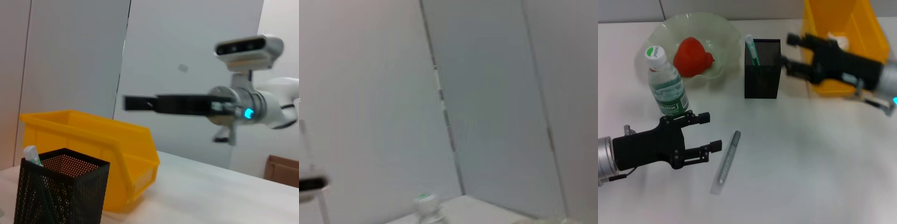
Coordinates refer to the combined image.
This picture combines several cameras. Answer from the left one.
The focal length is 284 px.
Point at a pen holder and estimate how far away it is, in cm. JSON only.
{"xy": [60, 192], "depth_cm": 29.0}
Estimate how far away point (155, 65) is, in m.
0.926
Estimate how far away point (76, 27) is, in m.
0.669
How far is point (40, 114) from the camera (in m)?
0.517
